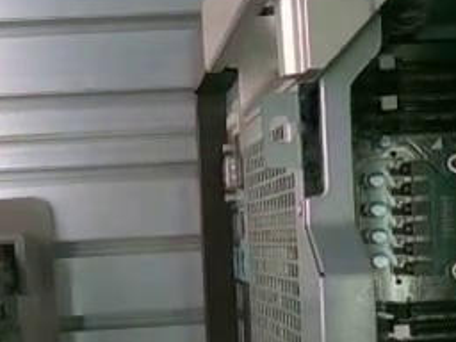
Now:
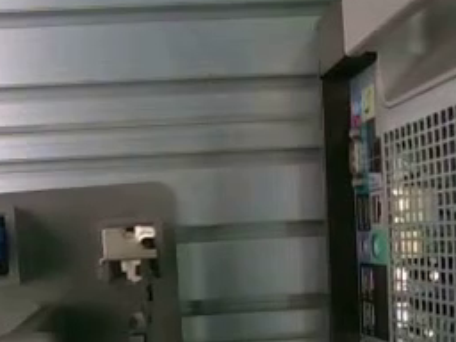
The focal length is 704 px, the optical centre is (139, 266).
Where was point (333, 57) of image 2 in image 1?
[201, 73]
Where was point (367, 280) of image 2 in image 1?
[240, 297]
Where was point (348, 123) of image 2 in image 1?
[224, 138]
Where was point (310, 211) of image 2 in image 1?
[193, 225]
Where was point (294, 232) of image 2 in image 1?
[178, 246]
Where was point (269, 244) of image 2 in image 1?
[150, 260]
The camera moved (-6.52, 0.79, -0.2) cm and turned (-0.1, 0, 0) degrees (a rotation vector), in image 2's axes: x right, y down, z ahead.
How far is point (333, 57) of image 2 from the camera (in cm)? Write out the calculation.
Same point in image 1: (201, 73)
Lens distortion: small
Corrected for the turn = (201, 73) rotated by (0.1, 0, 0) degrees = (201, 72)
Disparity in x = 201 - 333 = -132 px
Pixels from centre = 201 - 139 = 62 px
Depth = (focal length * move right - pixels from centre * move ahead) / disparity = (704 * (-6.52) - 62 * (-0.2)) / (-132) = (-4590.08 - (-12.4)) / (-132) = -4577.68 / (-132) = 34.7 cm
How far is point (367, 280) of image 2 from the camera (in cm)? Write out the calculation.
Same point in image 1: (240, 297)
Lens distortion: small
Corrected for the turn = (240, 297) rotated by (0.1, 0, 0) degrees = (240, 296)
Disparity in x = 240 - 367 = -127 px
Pixels from centre = 240 - 139 = 101 px
Depth = (focal length * move right - pixels from centre * move ahead) / disparity = (704 * (-6.52) - 101 * (-0.2)) / (-127) = (-4590.08 - (-20.2)) / (-127) = -4569.88 / (-127) = 36.0 cm
